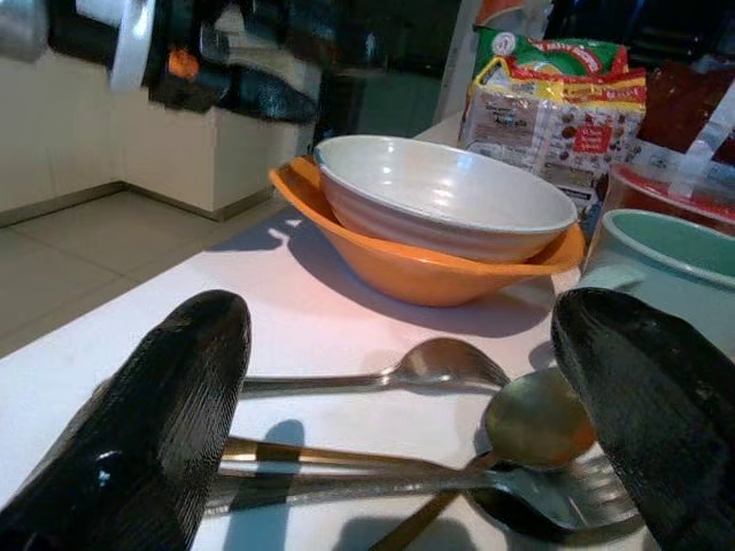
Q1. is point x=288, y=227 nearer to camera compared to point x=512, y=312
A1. Nope.

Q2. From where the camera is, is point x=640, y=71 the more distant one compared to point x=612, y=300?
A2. Yep.

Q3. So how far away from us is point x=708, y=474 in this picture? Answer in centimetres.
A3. 6.0 centimeters.

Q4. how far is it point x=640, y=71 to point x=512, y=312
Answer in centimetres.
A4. 27.0 centimeters.

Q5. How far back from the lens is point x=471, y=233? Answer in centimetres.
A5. 20.8 centimeters.

